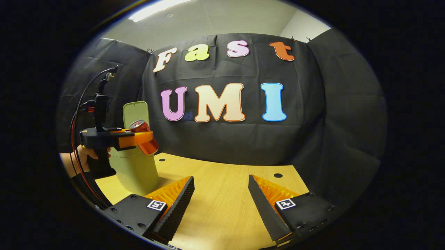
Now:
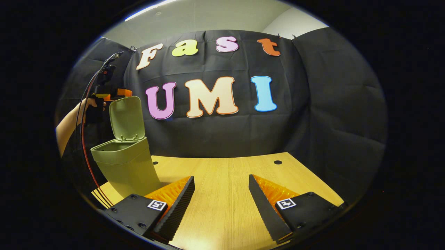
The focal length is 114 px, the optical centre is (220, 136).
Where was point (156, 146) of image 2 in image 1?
[167, 144]
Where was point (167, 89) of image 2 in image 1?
[178, 93]
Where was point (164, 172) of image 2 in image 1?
[170, 170]
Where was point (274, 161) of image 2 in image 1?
[275, 174]
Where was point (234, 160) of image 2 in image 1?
[235, 168]
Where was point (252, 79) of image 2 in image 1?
[262, 86]
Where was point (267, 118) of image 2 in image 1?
[275, 129]
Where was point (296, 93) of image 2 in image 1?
[309, 103]
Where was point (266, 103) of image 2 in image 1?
[275, 112]
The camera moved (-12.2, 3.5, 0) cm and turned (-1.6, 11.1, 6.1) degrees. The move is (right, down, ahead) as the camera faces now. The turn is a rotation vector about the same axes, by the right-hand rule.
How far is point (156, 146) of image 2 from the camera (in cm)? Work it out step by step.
Same point in image 1: (167, 144)
Lens distortion: too large to triangulate
Depth ≈ 83.9 cm
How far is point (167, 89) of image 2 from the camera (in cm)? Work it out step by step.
Same point in image 1: (178, 93)
Lens distortion: too large to triangulate
Depth ≈ 73.5 cm
